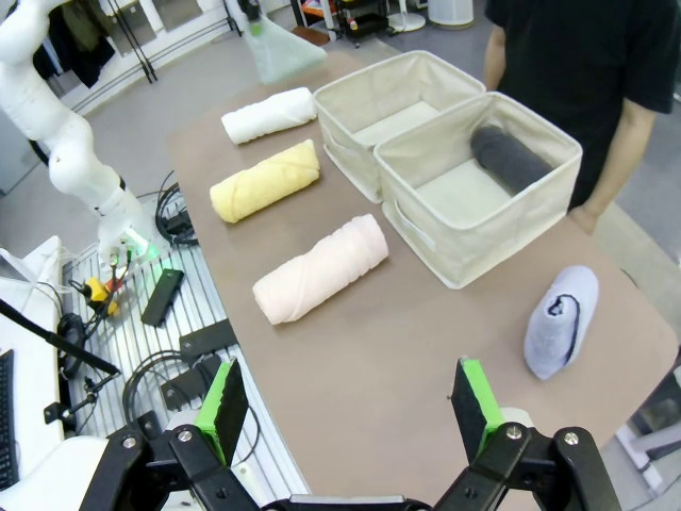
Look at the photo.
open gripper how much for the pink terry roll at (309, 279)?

Somewhere near 73 millimetres.

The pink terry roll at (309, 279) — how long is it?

It's 214 millimetres long.

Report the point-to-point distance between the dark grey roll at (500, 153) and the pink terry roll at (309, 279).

About 399 millimetres apart.

